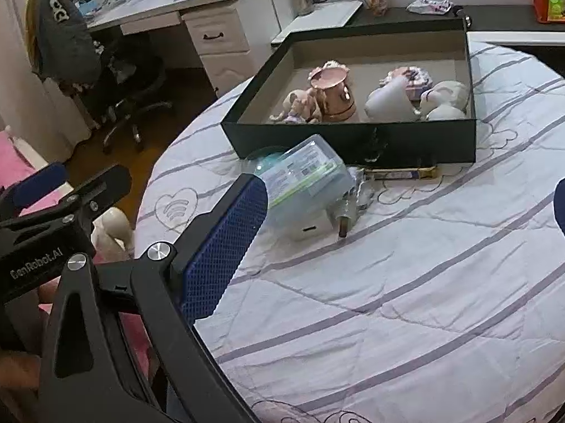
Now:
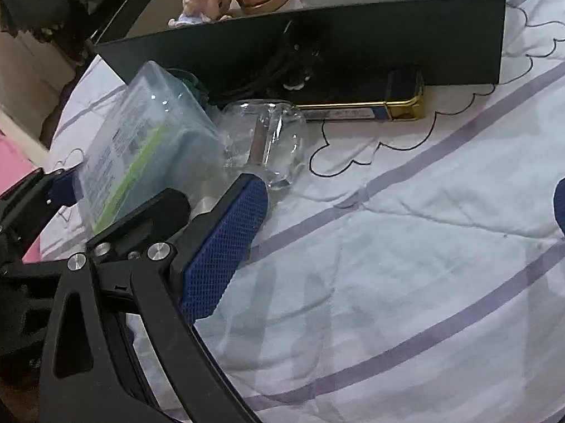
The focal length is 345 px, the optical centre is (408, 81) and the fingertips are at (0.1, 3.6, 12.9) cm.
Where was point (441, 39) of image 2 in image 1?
[446, 139]
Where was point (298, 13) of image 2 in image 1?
[373, 124]
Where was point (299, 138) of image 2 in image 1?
[372, 187]
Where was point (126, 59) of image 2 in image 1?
[241, 136]
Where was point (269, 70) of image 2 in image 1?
[360, 151]
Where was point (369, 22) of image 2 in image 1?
[409, 131]
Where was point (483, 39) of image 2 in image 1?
[466, 140]
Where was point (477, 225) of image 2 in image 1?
[462, 221]
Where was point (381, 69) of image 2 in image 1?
[414, 154]
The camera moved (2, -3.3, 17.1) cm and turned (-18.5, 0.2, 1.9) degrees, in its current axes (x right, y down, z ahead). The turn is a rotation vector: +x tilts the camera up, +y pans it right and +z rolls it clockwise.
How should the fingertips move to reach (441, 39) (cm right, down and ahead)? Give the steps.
Same point in image 1: (446, 139)
Lens distortion: too large to triangulate
Depth by eye ≈ 15.0 cm
Right of the camera = (x - centre x) * depth / focal length = (441 - 408) * 15.0 / 345 = 1.4 cm
Down from the camera = (y - centre y) * depth / focal length = (39 - 81) * 15.0 / 345 = -1.8 cm
Offset = (right, down, depth) - fingertips = (1.4, -1.8, 15.0) - (0.1, 3.6, 12.9) = (1.3, -5.4, 2.1) cm
Between the fingers? no
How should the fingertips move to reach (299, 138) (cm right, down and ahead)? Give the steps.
Same point in image 1: (372, 187)
Lens distortion: small
Corrected for the turn = (372, 187) rotated by (18.5, -0.2, -1.9) degrees = (374, 74)
Disparity in x = 374 - 299 = 75 px
Pixels from centre = 374 - 408 = -34 px
Depth = (focal length * move right - pixels from centre * move ahead) / disparity = (345 * 2 - (-34) * 17.1) / 75 = (690 - (-581.4)) / 75 = 1271.4 / 75 = 17.0 cm
Right of the camera ≈ -5.6 cm
Down from the camera ≈ 2.9 cm
Offset = (right, down, depth) - fingertips = (-5.6, 2.9, 17.0) - (0.1, 3.6, 12.9) = (-5.7, -0.7, 4.1) cm
Between the fingers? no
